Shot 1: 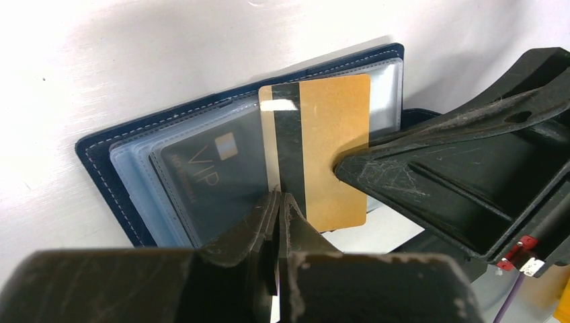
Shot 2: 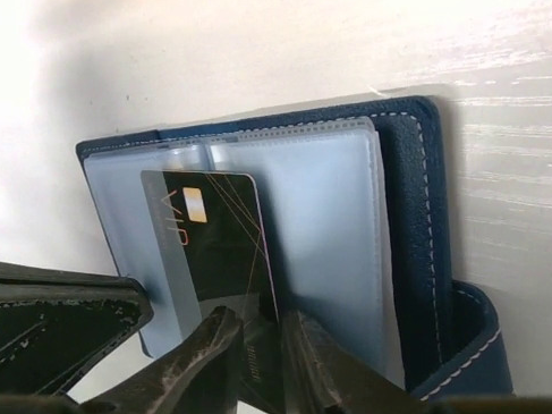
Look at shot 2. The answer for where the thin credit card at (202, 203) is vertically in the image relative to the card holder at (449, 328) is up.
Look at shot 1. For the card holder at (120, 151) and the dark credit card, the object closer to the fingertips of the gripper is the dark credit card.
